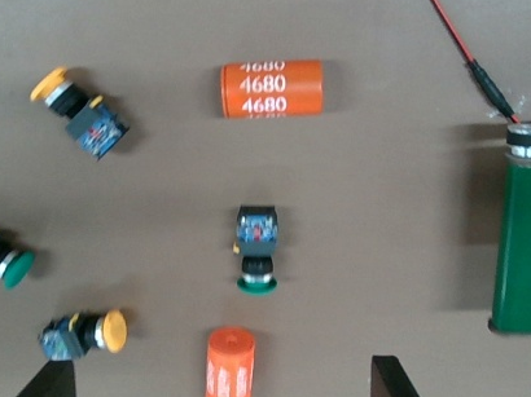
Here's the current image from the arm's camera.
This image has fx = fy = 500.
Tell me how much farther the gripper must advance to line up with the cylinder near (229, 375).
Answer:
That'd be 30.1 centimetres.
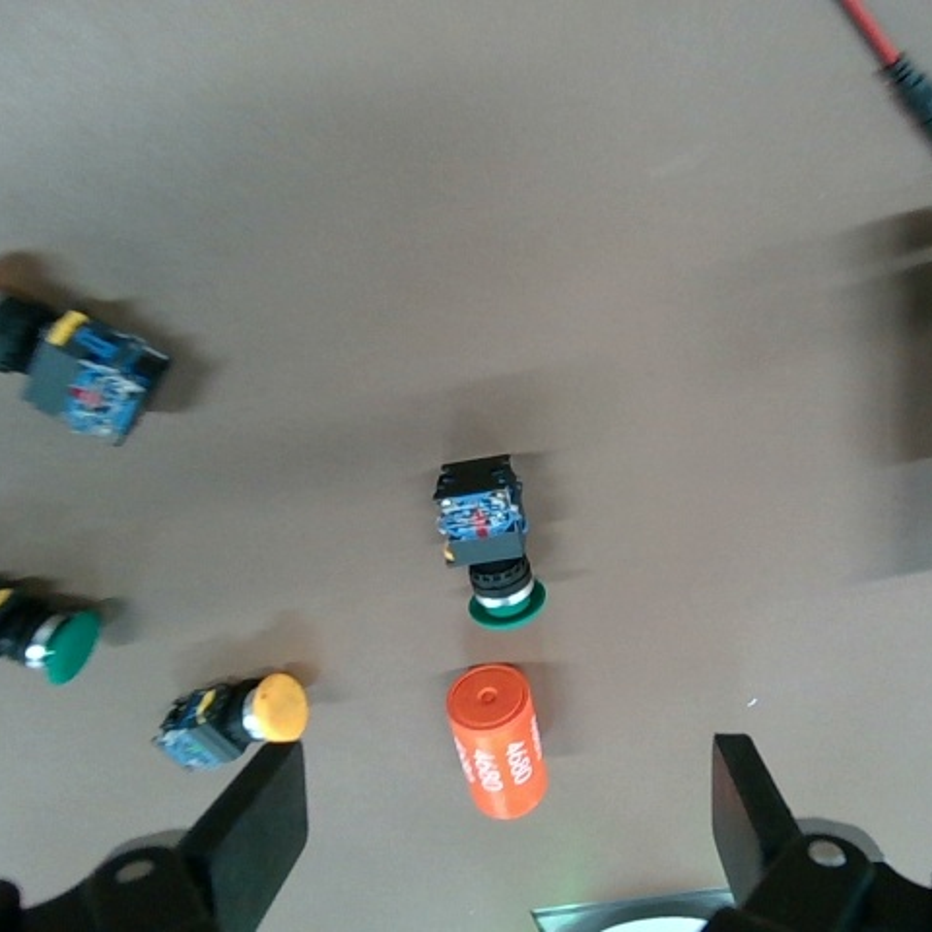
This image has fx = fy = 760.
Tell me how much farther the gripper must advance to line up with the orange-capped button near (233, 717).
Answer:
That'd be 23.8 centimetres.
